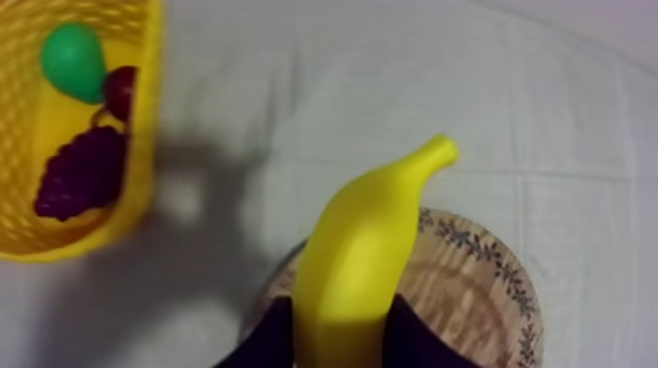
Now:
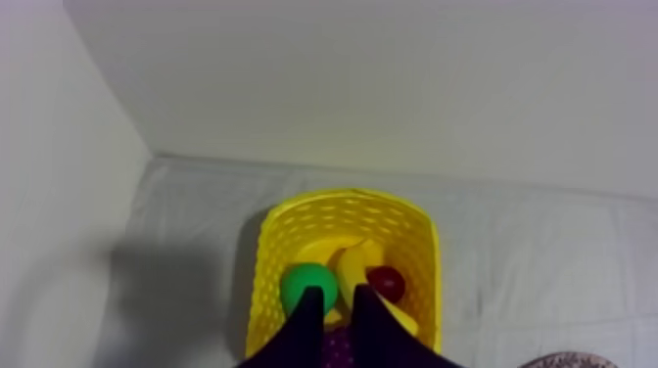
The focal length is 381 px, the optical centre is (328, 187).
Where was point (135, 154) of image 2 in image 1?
out of view
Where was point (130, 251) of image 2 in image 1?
out of view
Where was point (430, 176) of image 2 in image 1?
out of view
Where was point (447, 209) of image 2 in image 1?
[214, 23]
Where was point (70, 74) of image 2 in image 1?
out of view
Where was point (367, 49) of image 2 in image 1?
out of view
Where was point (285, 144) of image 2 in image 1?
out of view
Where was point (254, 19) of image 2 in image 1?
out of view
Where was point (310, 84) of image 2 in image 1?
out of view
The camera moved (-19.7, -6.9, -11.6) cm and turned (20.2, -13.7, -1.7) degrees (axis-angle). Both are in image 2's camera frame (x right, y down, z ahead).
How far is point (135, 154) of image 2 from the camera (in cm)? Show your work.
In image 1: out of view, so can't triangulate
Depth ≈ 53.5 cm
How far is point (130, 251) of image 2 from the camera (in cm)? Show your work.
In image 1: out of view, so can't triangulate
Depth ≈ 50.5 cm
